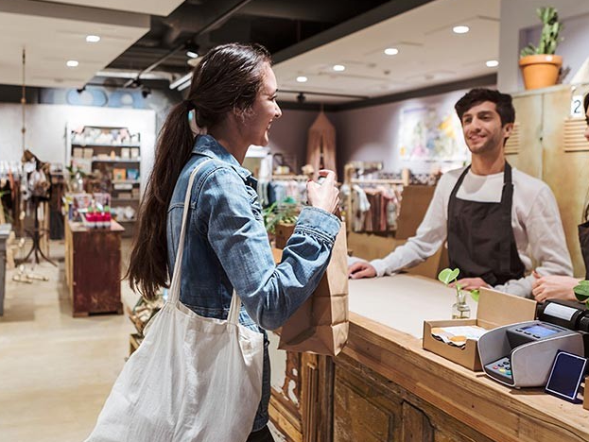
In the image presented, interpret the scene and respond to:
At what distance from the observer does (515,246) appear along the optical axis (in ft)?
8.96

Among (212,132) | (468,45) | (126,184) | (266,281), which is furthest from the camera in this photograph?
(126,184)

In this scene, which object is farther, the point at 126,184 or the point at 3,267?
the point at 126,184

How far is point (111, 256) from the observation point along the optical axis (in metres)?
6.39

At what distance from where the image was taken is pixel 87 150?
12935 millimetres

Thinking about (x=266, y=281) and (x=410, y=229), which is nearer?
(x=266, y=281)

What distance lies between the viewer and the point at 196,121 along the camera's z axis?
5.15ft

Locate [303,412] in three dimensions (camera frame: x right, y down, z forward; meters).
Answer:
(0.03, 0.73, 2.35)

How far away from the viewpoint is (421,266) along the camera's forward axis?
167 inches

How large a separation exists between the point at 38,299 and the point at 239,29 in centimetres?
488

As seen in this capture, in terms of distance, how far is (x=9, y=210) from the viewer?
9165 millimetres

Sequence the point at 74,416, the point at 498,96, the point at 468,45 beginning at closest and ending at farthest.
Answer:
the point at 498,96 → the point at 74,416 → the point at 468,45

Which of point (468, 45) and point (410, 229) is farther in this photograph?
point (468, 45)

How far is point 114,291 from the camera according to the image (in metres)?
6.39

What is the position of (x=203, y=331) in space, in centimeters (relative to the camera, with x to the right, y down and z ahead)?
(-21, 25, 142)

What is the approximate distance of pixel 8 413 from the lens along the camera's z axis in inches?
152

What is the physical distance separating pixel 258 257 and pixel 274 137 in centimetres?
1316

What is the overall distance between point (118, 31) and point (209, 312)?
617 cm

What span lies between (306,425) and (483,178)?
1.36 m

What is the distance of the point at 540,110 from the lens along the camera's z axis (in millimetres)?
3589

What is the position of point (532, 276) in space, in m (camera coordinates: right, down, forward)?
(0.96, 0.22, 2.47)

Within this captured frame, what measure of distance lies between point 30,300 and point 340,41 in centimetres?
481

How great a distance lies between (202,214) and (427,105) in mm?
10589
